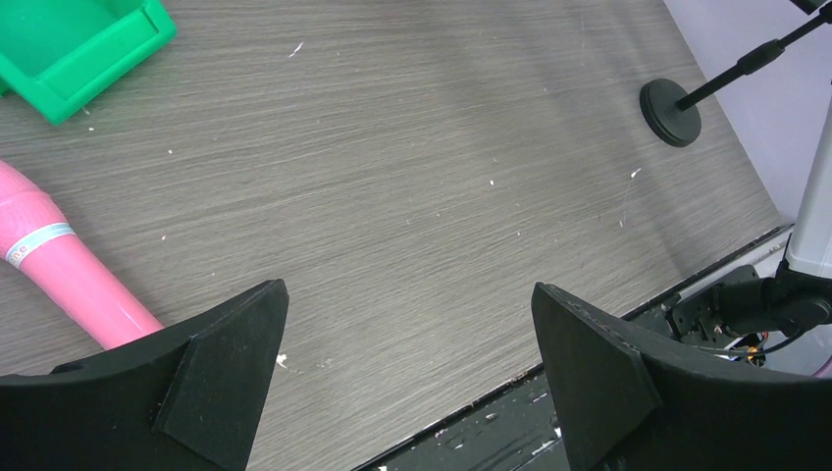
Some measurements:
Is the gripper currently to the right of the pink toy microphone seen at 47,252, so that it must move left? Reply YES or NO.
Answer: YES
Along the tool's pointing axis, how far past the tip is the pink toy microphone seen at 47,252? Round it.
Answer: About 0.08 meters
